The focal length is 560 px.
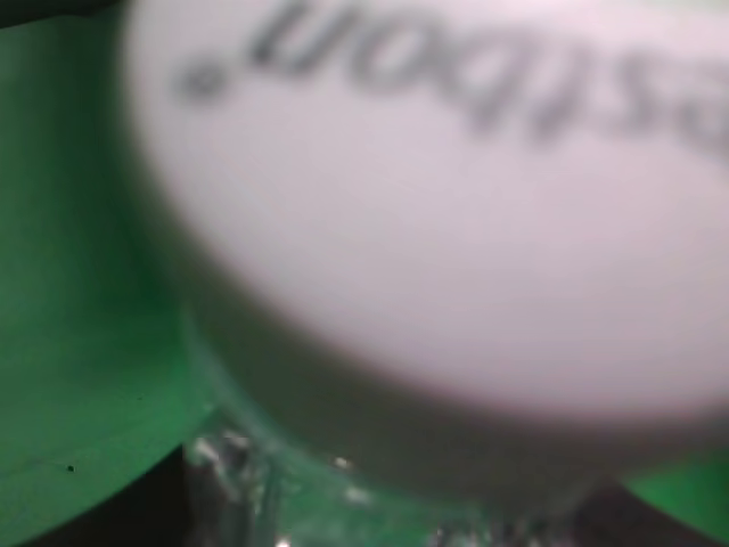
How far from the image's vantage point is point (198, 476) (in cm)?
7.5

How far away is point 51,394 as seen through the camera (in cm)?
34.5

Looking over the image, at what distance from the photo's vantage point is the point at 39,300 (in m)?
0.376

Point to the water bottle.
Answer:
(422, 229)

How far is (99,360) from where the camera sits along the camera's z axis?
1.165 ft

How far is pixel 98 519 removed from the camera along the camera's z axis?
6.5cm

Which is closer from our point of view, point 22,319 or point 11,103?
point 22,319

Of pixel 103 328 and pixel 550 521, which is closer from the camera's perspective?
pixel 550 521

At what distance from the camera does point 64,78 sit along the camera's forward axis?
474 mm

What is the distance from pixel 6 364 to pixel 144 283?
0.309ft

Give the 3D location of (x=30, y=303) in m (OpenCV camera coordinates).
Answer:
(-0.222, 0.032, 0.375)

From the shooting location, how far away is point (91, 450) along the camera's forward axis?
32.9 centimetres

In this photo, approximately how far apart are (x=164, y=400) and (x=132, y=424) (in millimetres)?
22

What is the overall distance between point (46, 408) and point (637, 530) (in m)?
0.361

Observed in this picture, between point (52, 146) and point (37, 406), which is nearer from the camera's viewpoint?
point (37, 406)

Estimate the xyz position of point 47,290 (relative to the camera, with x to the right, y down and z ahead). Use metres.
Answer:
(-0.213, 0.024, 0.380)

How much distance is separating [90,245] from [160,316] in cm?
7.9

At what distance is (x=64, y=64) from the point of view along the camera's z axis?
0.482m
